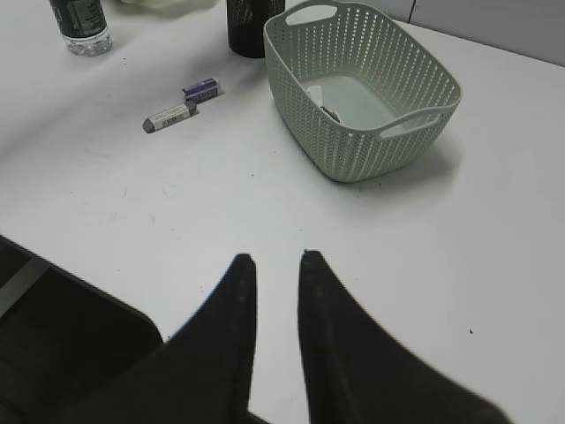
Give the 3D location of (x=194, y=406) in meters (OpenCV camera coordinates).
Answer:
(-0.012, 0.028, 0.057)

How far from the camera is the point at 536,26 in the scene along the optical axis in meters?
0.598

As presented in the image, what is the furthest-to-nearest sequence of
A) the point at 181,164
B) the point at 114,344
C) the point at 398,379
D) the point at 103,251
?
the point at 114,344
the point at 181,164
the point at 103,251
the point at 398,379

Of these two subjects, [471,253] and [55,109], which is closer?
[471,253]

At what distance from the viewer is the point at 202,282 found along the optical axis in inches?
14.76

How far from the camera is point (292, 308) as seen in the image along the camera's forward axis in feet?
1.187

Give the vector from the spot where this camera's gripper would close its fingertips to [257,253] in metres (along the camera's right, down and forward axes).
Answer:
(-0.023, 0.026, 0.274)

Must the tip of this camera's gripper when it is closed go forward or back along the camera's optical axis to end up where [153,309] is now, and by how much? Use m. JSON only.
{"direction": "forward", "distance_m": 0.238}

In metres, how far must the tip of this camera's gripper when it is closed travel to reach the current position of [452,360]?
0.275

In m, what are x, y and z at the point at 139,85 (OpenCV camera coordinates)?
(-0.180, -0.139, 0.544)

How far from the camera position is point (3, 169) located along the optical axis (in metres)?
0.449

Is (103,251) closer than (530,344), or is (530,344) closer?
(530,344)

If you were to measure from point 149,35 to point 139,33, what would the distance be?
1.7 cm

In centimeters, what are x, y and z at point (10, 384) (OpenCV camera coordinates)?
(-62.7, 43.0, 99.5)

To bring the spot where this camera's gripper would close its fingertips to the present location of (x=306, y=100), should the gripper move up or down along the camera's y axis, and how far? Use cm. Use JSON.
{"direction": "up", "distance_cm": 11.6}

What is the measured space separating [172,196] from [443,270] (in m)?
0.267

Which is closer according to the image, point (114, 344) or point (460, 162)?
point (460, 162)

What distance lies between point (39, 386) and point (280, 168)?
0.898 metres

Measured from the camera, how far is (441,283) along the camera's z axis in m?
0.382

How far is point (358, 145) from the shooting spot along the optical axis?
0.388m

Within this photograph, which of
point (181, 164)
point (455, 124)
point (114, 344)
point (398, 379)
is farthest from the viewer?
point (114, 344)

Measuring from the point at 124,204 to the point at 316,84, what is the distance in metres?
0.283

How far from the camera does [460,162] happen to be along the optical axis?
1.575 feet

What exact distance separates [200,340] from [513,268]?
38.9cm

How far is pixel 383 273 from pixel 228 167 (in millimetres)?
194

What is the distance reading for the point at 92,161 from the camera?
0.460 metres

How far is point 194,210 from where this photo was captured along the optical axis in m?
0.423
